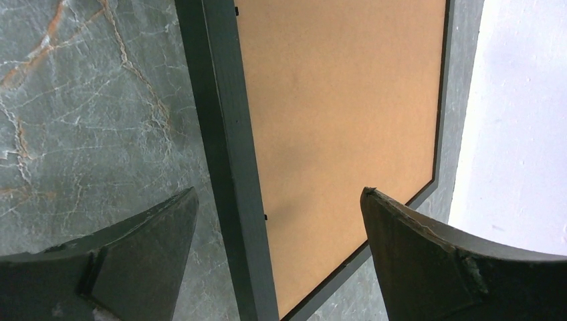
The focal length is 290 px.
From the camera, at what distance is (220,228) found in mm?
188

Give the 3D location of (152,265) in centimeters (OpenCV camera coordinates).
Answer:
(-4.3, 3.5, 9.7)

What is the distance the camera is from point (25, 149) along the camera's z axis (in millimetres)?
114

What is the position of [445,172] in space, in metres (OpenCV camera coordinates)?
(0.298, 0.021, 0.523)

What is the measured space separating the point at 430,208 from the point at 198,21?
0.489 meters

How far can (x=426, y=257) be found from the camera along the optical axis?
0.272 feet

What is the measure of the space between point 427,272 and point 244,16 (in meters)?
0.155

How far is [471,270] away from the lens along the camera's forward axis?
2.49 inches

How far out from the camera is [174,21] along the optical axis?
145 millimetres

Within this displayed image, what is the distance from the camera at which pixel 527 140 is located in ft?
1.683

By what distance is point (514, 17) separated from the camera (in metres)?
0.499

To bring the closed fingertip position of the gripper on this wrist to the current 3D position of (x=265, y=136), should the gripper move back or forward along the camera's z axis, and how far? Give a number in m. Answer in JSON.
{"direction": "forward", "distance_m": 0.043}

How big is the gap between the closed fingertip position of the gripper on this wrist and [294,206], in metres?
0.080

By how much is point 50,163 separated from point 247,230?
10.6cm

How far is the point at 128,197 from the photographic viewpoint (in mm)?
145

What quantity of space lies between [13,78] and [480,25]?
2.121ft

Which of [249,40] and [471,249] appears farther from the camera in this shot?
[249,40]

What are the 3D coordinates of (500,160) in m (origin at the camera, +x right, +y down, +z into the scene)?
(0.415, -0.001, 0.544)

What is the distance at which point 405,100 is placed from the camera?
32.9cm

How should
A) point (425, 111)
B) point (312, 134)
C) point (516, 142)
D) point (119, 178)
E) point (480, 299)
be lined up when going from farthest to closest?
point (516, 142) → point (425, 111) → point (312, 134) → point (119, 178) → point (480, 299)

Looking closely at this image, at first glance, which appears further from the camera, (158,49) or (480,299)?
(158,49)

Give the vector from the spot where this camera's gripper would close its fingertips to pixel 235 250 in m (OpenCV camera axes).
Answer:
(-0.029, 0.041, 0.039)

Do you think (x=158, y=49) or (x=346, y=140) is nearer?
(x=158, y=49)

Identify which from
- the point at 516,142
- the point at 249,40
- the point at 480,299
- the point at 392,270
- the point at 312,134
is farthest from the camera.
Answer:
the point at 516,142

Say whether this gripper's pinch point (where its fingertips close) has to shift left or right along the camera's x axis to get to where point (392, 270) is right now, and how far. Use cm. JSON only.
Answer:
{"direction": "right", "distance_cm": 4.3}
